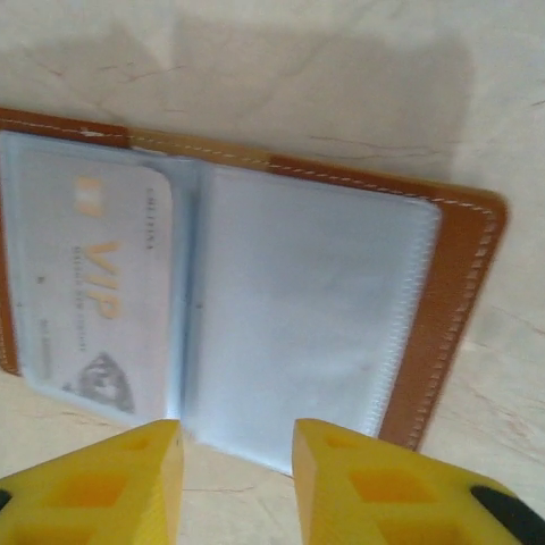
Which way is the card holder at (294, 298) from the gripper, left or right?
That's right.
How far is the white credit card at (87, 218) beyond where the jaws currently end, along the gripper axis? Roughly is fine.
Something like 6 centimeters.
Question for the scene: gripper goes 2.2 centimeters ahead in its facing direction — is the card holder at (294, 298) still beyond it? True or false?
true
Check whether the white credit card lies right of the TCP. True or false?
false
